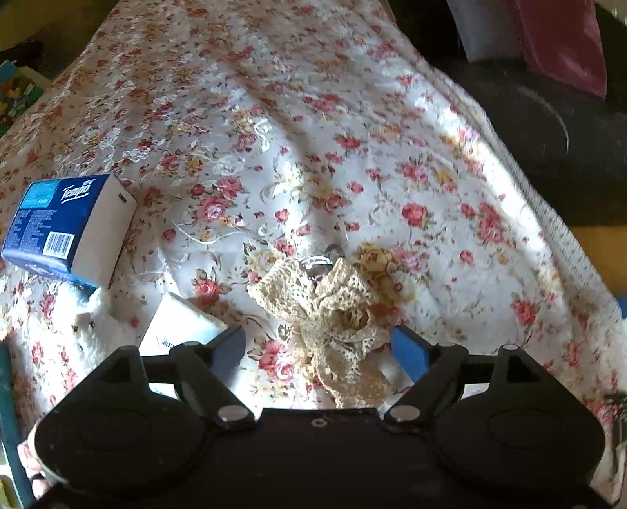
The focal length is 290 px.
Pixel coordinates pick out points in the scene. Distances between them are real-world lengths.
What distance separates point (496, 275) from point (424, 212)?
7.5 cm

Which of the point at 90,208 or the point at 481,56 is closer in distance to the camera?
the point at 90,208

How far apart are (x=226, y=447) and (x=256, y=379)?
4.98 inches

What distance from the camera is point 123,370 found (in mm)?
65

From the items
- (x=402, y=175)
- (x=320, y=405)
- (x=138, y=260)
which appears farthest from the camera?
(x=402, y=175)

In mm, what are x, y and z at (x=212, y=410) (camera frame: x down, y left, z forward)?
(34, 24, 56)

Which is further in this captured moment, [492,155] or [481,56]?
[481,56]

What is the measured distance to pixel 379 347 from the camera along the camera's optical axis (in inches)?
6.45

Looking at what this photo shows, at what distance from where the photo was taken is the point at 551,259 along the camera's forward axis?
0.195 m

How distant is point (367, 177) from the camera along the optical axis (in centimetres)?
24.2

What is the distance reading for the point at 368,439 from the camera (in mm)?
50

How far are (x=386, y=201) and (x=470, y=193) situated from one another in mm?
86

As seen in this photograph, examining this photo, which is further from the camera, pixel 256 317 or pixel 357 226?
pixel 357 226

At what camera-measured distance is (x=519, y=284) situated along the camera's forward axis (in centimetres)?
18.6

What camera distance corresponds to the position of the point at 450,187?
0.784ft

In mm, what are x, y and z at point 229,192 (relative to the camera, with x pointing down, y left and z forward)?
(-56, 79, 241)

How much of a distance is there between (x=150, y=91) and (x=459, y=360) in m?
0.520

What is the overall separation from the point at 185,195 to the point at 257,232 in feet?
0.276

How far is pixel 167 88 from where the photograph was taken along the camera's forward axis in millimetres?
361

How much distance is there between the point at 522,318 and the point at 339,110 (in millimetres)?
280

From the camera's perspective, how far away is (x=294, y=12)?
1.413 feet

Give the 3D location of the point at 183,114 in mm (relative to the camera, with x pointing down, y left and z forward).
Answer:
(-187, 179, 317)

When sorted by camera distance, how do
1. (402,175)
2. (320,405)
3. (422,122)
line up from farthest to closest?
1. (422,122)
2. (402,175)
3. (320,405)
